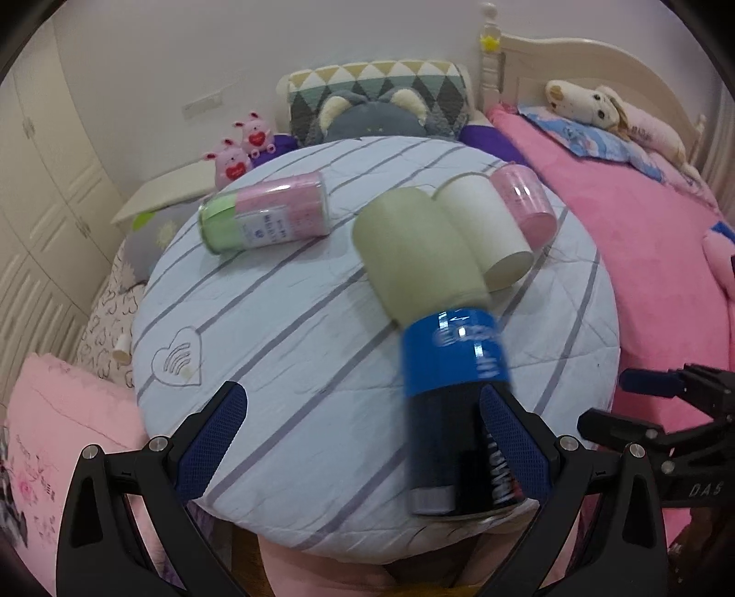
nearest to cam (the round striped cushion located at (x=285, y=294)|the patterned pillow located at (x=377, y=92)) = The round striped cushion.
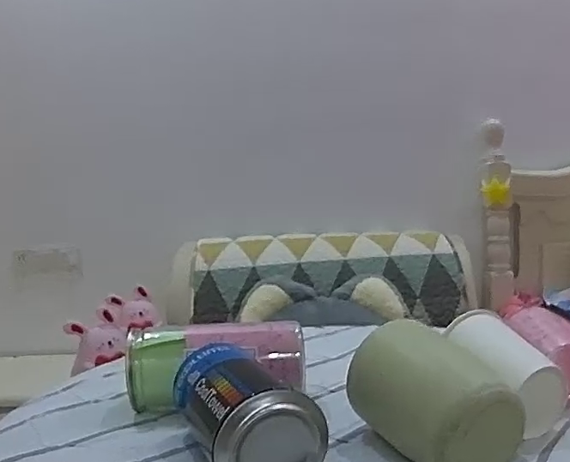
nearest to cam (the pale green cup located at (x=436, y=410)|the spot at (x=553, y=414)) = The pale green cup located at (x=436, y=410).
